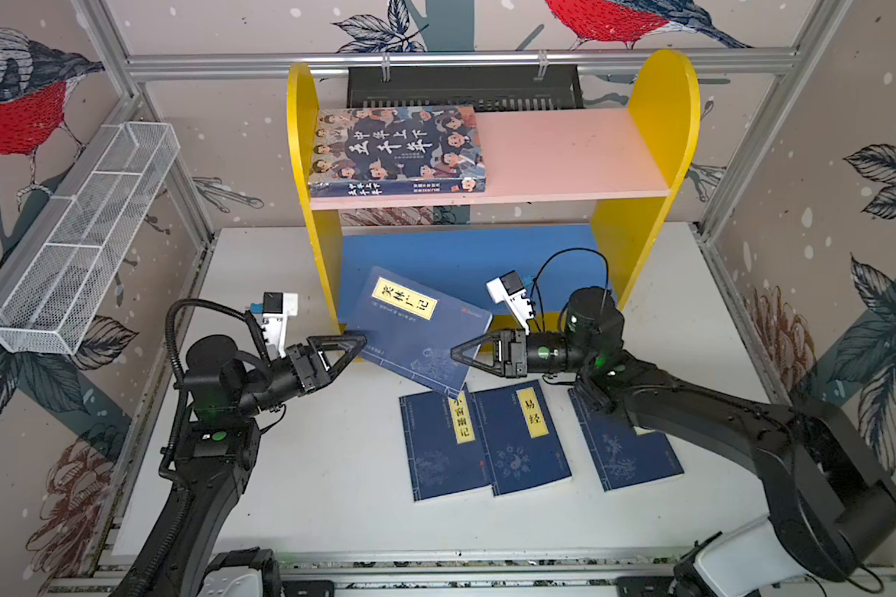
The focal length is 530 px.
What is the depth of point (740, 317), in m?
1.131
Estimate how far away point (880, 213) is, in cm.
77.2
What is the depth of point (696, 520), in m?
0.832
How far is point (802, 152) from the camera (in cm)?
97.8
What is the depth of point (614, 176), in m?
0.737
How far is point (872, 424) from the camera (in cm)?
79.9
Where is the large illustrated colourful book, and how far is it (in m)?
(373, 150), 0.730 m
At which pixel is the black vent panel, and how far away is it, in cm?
(538, 90), 95.3 cm
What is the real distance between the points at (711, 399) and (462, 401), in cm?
45.6
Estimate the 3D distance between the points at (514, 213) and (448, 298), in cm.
55.0
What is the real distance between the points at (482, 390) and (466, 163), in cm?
44.0
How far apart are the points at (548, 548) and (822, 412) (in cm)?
47.4
